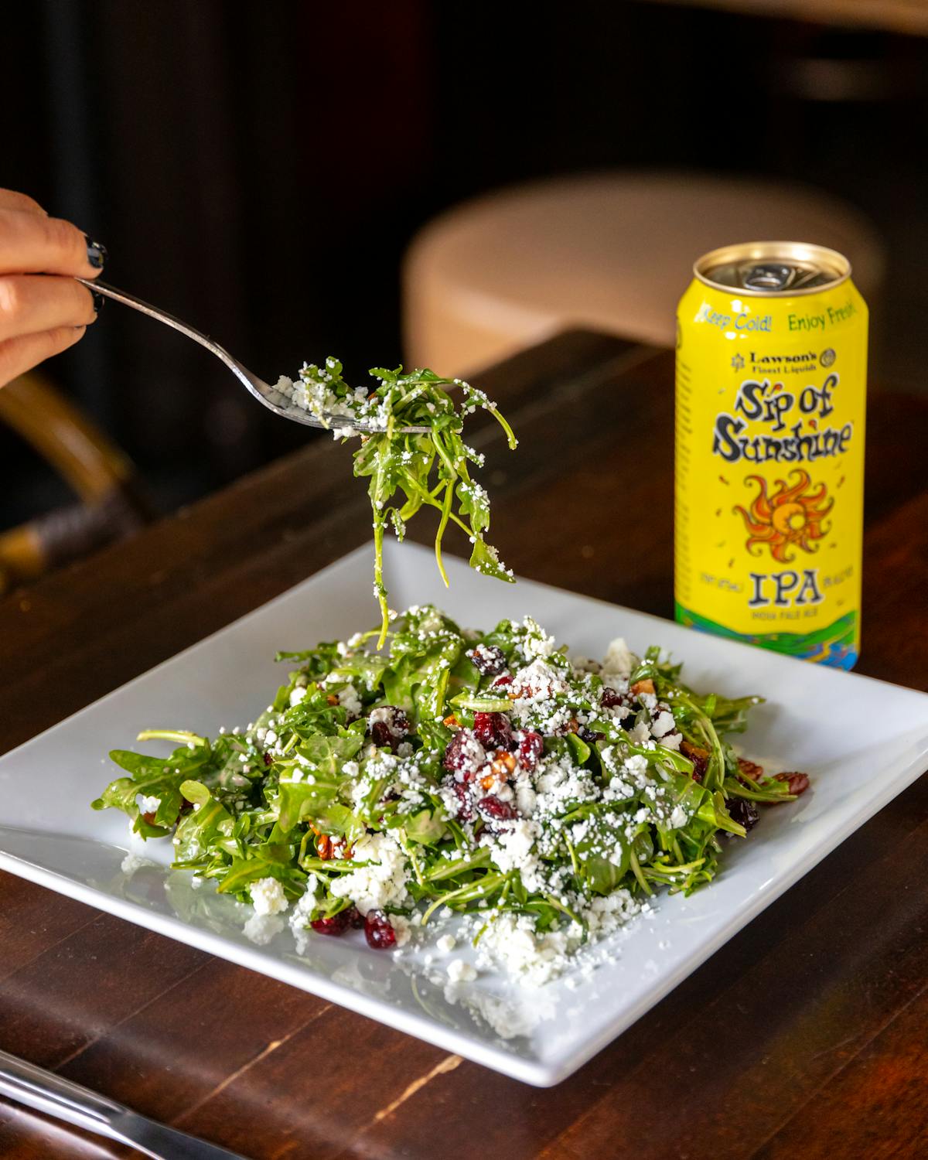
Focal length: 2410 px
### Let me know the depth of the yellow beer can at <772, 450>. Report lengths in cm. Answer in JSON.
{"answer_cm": 83.1}

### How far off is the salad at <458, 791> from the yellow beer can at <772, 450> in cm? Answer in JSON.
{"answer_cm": 18.3}

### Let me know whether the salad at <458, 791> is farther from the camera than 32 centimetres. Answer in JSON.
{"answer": true}

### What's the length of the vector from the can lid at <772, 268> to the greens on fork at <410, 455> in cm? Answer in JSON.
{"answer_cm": 15.4}

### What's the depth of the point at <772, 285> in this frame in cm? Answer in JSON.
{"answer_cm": 82.6}

